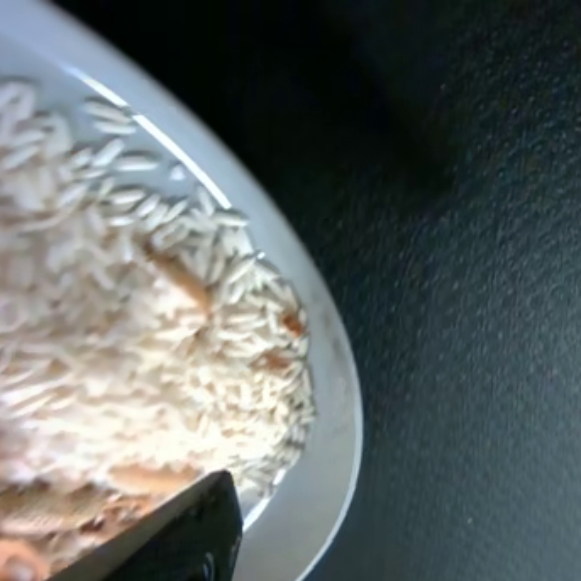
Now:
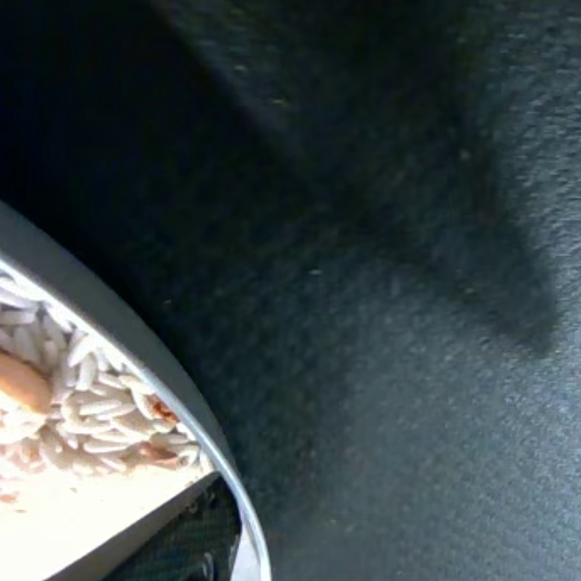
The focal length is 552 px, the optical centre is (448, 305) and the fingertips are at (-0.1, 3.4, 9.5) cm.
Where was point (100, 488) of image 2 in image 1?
[229, 388]
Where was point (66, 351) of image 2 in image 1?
[226, 271]
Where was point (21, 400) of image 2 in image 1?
[193, 304]
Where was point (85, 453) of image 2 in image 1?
[224, 355]
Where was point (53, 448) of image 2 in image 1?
[204, 348]
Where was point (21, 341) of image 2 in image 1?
[197, 260]
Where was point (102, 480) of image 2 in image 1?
[232, 380]
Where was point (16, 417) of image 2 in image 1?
[185, 318]
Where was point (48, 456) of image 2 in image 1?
[200, 354]
